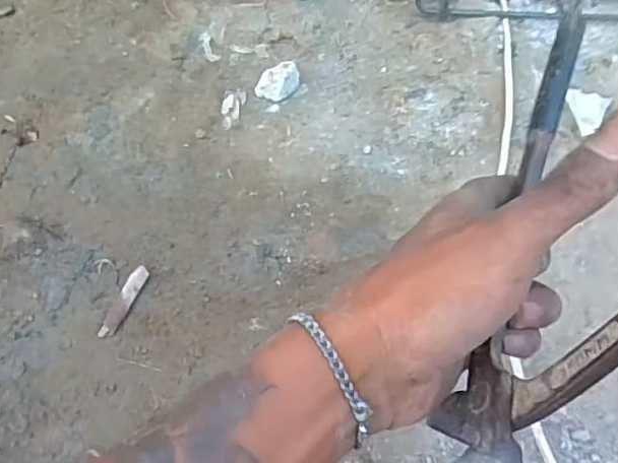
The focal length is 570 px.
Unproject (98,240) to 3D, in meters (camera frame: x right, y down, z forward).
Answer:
(-0.250, 0.010, 0.666)

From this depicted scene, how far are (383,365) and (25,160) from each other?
2.161 feet

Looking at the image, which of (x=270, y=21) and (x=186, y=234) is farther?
(x=270, y=21)

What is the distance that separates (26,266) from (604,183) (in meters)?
0.619

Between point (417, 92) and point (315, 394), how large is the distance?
63.4 cm

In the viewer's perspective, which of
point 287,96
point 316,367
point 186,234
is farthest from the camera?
point 287,96

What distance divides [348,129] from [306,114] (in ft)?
0.207

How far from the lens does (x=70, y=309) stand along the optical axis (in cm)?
61.9

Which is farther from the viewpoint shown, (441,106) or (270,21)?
(270,21)

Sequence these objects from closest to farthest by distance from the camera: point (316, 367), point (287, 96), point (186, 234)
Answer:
point (316, 367) → point (186, 234) → point (287, 96)

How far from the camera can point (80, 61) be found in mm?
805

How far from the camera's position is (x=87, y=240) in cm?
66.4

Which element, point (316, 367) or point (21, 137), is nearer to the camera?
point (316, 367)

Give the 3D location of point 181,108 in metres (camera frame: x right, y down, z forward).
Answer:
(-0.173, -0.168, 0.769)

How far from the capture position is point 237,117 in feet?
2.523

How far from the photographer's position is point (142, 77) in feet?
2.579

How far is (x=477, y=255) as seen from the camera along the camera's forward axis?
0.601 ft

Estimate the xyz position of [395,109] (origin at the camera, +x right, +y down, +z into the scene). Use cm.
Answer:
(11.2, -15.9, 75.0)

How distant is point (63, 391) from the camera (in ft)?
1.864

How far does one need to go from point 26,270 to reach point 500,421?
1.899ft

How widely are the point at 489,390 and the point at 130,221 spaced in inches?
21.42

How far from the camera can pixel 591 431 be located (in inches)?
21.97

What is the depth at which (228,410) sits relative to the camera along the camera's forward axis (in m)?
0.174
